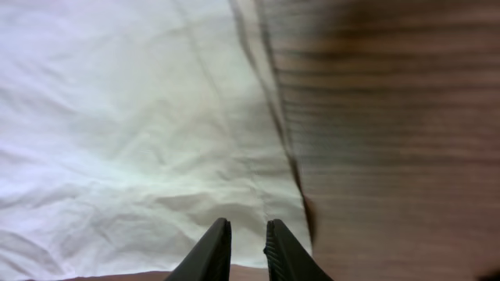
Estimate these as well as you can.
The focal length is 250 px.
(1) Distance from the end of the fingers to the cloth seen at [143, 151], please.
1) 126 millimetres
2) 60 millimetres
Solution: 1
